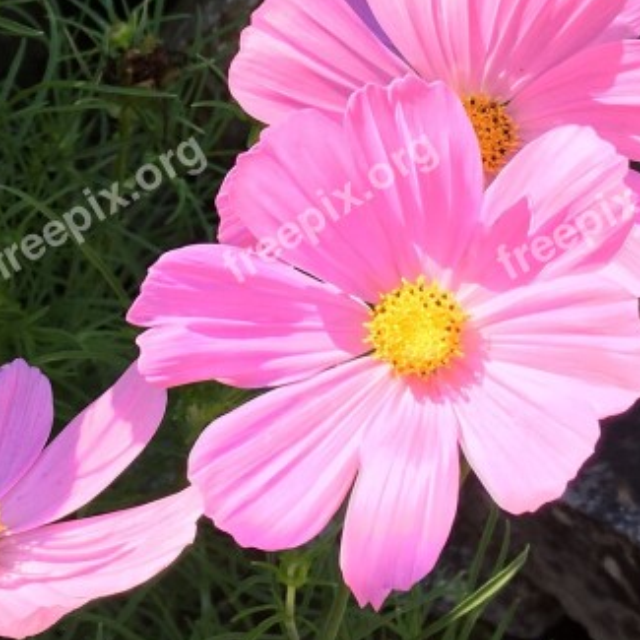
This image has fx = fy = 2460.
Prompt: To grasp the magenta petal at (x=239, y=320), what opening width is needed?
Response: 1.9 cm

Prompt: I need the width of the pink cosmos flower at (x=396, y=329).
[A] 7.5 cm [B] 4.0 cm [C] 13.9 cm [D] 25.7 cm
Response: A

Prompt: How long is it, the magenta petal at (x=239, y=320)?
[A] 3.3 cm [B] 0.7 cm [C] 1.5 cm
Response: A

